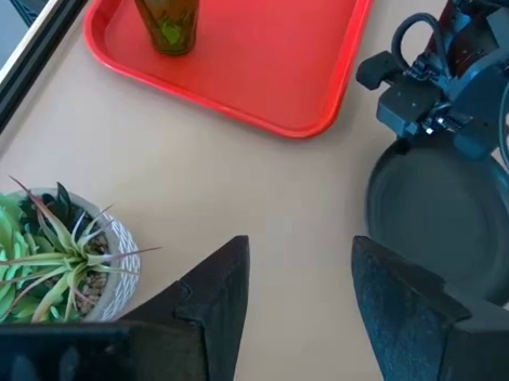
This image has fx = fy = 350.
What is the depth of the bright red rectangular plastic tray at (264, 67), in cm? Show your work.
Actual span ≈ 32.8 cm
Edge pixels: (107, 64), (351, 64)
Span in pixels = 351 - 107 = 244 px
Distance from the camera = focal length × actual span / span in pixels = 350 × 32.8 / 244 = 47.0 cm
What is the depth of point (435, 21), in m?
0.353
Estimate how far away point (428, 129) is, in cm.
41.6
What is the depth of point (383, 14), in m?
0.567
